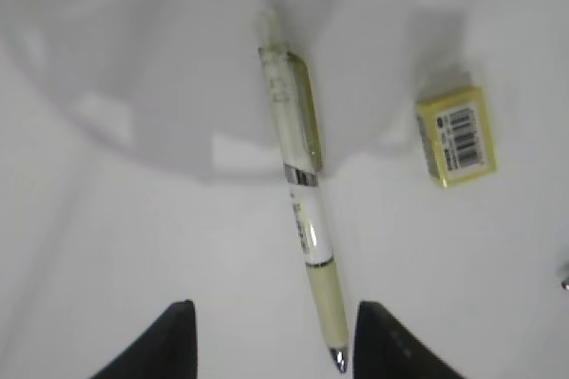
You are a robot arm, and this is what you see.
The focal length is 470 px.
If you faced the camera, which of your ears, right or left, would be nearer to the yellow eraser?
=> left
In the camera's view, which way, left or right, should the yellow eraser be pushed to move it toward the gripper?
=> left
